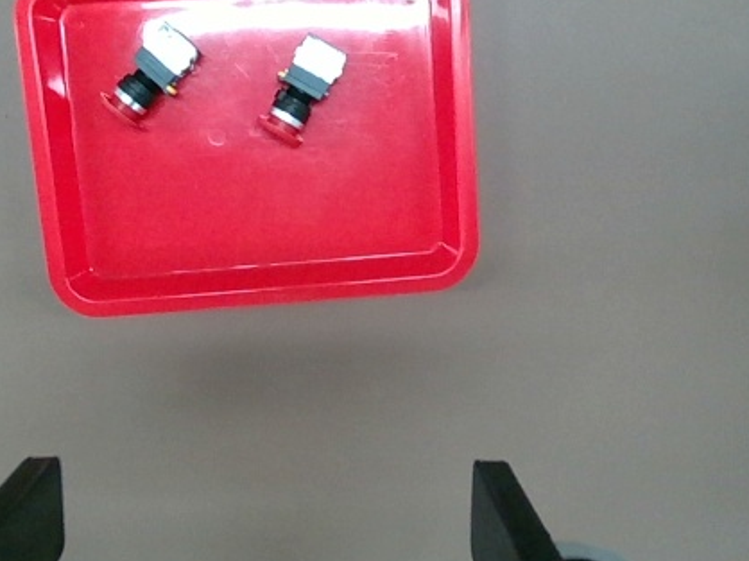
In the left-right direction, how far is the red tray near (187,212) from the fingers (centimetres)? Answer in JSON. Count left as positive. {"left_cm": 9.1}
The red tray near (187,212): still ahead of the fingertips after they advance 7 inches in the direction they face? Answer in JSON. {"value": true}
